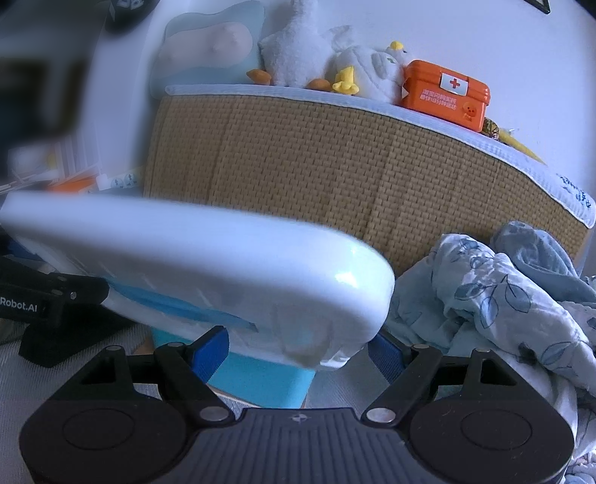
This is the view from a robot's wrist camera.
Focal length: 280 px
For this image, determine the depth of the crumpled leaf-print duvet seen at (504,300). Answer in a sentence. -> The range from the camera to the crumpled leaf-print duvet seen at (504,300) is 0.245 metres.
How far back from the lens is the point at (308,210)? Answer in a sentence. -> In this image, the depth of the point at (308,210) is roughly 0.534 metres.
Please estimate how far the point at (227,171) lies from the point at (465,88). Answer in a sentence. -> The point at (465,88) lies at a distance from the point at (227,171) of about 0.542 metres.
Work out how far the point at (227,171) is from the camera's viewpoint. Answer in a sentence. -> From the viewpoint of this photo, the point at (227,171) is 0.554 metres away.
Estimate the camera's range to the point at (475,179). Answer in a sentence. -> The point at (475,179) has a depth from the camera of 0.487 metres.
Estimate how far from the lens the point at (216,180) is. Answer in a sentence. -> The camera sees the point at (216,180) at a depth of 0.562 metres.
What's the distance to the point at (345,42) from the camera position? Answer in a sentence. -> The depth of the point at (345,42) is 0.535 metres.
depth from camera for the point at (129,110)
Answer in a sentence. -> In camera coordinates, the point at (129,110) has a depth of 0.582 metres.
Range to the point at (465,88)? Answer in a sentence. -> The depth of the point at (465,88) is 0.461 metres.
